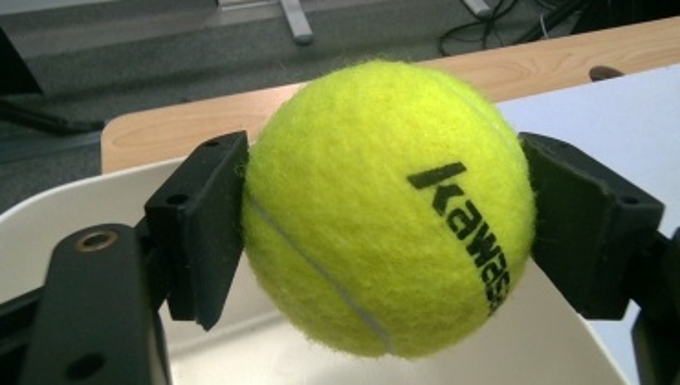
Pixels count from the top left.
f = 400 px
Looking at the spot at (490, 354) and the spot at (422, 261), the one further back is the spot at (490, 354).
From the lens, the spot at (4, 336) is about 2.6 in away.
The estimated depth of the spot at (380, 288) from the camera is 2.5 in.
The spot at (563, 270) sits 3.4 in from the camera.
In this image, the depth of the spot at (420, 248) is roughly 2.4 in.
